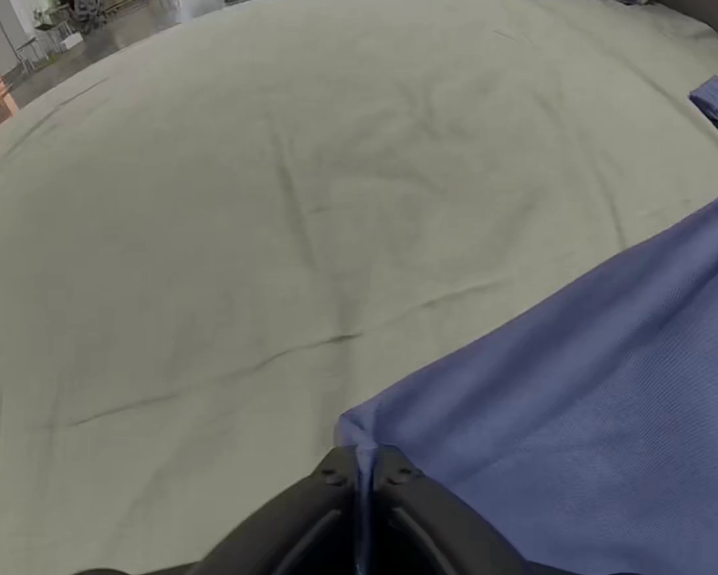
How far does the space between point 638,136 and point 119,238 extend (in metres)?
0.367

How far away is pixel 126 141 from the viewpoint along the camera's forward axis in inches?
11.50

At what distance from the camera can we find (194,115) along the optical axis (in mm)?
293

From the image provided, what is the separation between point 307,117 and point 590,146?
0.200m

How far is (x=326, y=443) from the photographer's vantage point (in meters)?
0.128

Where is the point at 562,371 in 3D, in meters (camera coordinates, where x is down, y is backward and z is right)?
(0.032, -0.129, 0.078)

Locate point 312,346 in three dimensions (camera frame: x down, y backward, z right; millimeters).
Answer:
(24, -151, -19)

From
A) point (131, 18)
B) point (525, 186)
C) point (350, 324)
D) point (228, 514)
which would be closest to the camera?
point (228, 514)

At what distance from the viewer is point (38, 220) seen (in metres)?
0.248

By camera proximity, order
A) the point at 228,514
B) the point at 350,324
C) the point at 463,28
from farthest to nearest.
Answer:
the point at 463,28 > the point at 350,324 > the point at 228,514

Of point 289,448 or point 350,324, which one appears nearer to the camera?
point 289,448

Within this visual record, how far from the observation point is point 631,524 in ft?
0.312

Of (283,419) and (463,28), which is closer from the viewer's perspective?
(283,419)

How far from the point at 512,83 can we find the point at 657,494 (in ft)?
0.974

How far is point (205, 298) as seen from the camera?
172 mm

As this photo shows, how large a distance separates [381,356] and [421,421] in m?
0.032

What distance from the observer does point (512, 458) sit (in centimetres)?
11.9

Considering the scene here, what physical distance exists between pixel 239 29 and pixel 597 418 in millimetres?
615

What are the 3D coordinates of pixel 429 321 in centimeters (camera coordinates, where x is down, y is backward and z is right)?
(1.4, -15.1, 2.9)

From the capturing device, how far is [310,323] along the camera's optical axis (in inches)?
6.19

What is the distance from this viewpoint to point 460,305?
15.4 centimetres

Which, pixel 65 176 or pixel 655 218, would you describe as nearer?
pixel 655 218

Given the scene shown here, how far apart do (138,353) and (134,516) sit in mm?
76
